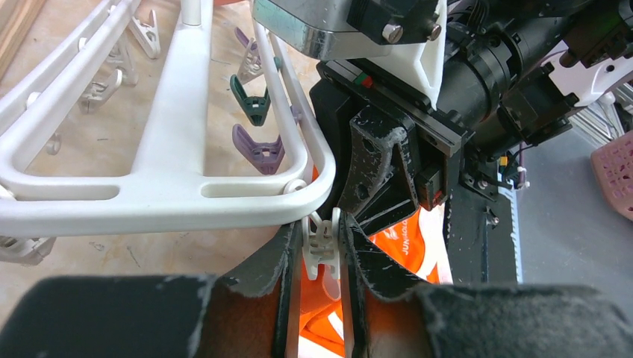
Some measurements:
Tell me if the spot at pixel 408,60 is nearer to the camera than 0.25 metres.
Yep.
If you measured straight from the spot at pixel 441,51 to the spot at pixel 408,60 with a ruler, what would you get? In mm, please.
About 12 millimetres.
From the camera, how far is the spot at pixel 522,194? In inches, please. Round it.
About 20 inches.
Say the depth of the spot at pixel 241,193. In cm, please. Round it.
About 12 centimetres.
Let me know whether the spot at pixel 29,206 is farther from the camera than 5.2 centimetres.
Yep.
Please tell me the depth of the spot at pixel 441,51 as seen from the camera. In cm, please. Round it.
About 12 centimetres.
